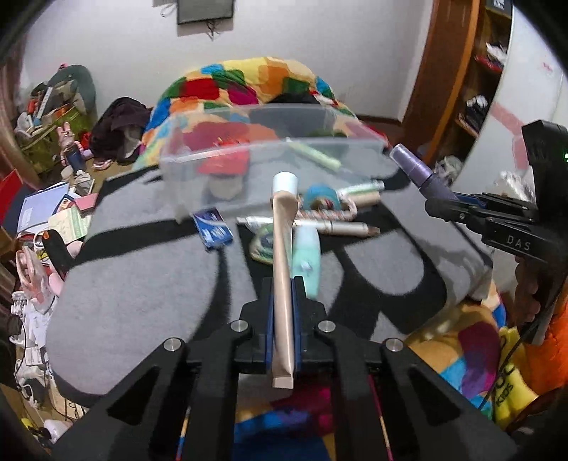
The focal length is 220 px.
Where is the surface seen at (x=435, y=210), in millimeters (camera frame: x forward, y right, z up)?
(161, 134, 17)

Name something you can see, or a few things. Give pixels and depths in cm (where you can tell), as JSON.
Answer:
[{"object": "blue tape roll", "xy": [320, 195], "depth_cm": 20.2}, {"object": "blue packet", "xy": [213, 231], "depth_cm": 19.8}, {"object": "clear plastic bin", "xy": [178, 170]}, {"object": "grey blanket", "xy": [142, 284], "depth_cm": 15.6}, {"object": "mint bottle", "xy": [307, 255], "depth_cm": 17.6}, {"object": "wooden shelf", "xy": [462, 89]}]

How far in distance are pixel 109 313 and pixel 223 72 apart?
935 millimetres

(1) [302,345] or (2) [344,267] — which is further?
(2) [344,267]

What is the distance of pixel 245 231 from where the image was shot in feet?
0.69

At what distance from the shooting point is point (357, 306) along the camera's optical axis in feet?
0.52

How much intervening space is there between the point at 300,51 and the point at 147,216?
186.0cm

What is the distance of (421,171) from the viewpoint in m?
0.17

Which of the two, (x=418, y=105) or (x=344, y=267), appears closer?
(x=344, y=267)

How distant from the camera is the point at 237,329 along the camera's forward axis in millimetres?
73

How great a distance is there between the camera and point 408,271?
185 mm

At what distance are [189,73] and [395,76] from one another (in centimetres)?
209.9

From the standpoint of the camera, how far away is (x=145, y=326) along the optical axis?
0.429 ft

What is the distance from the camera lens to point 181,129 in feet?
0.91

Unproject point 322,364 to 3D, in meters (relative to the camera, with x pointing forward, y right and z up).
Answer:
(0.062, 0.013, -0.045)

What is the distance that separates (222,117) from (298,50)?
1.67 meters

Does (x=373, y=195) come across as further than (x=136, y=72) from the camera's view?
No

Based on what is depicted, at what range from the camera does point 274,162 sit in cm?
20.8
